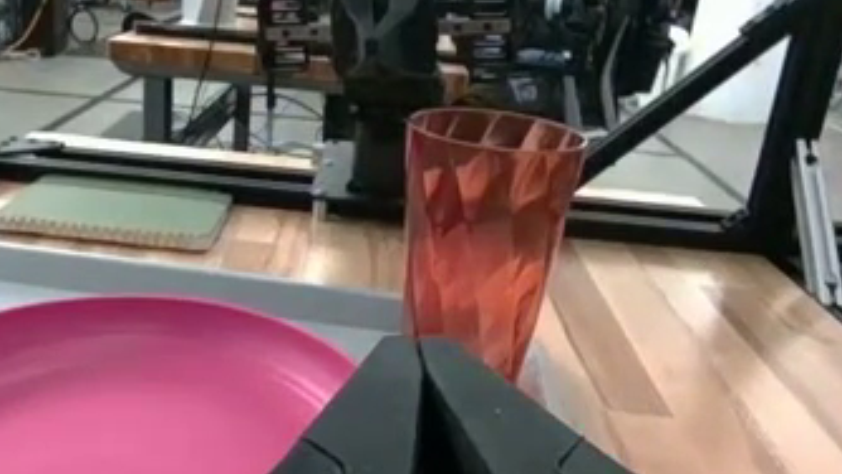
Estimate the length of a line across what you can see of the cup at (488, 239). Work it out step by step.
True size ≈ 7.5 cm
Edges: (406, 216), (552, 257)
Size in the image = √((552 − 406)² + (257 − 216)²) = 152 px
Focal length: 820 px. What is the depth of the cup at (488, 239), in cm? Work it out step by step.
Depth = focal length × true size / size in the image = 820 × 7.5 / 152 = 40.5 cm
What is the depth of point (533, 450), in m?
0.073
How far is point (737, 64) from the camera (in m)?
0.694
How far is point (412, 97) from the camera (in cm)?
71.2
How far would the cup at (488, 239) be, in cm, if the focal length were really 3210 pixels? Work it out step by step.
Depth = focal length × true size / size in the image = 3210 × 7.5 / 152 = 158.4 cm
